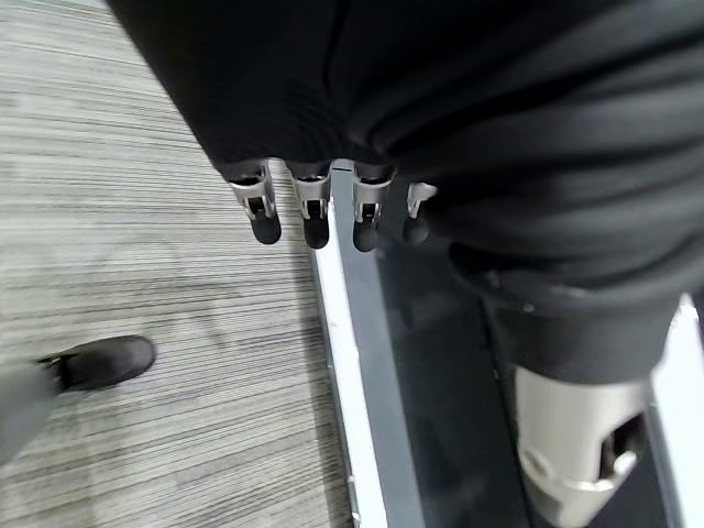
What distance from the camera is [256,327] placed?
2.014 feet

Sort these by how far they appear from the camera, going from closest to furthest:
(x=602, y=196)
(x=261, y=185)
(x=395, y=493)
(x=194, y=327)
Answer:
(x=602, y=196) → (x=261, y=185) → (x=395, y=493) → (x=194, y=327)

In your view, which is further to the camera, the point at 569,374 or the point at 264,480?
the point at 264,480

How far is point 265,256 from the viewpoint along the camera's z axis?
0.647 m

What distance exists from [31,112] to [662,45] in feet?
2.530

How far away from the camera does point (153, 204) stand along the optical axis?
0.578 meters

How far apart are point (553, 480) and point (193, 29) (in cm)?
9.5

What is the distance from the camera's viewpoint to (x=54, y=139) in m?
0.533

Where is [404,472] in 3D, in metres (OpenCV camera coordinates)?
(0.066, 0.294, 0.533)

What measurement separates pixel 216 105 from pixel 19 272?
615 millimetres

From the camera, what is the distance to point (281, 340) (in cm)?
62.9

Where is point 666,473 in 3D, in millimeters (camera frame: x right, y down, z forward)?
(200, 126, 224)

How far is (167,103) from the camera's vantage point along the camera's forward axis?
2.043 ft

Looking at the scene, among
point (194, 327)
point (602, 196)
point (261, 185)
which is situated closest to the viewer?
point (602, 196)

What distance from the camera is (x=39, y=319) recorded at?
0.482 meters

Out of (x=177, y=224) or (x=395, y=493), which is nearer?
(x=395, y=493)

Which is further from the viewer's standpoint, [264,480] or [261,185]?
[264,480]

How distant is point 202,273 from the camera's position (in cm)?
59.1

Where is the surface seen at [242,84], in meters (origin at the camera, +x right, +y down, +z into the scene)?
(-0.022, -0.037, 0.064)

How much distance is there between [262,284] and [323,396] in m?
0.240

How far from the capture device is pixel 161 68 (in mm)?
60

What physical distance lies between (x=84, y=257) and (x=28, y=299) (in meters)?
0.089

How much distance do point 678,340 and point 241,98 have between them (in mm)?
326
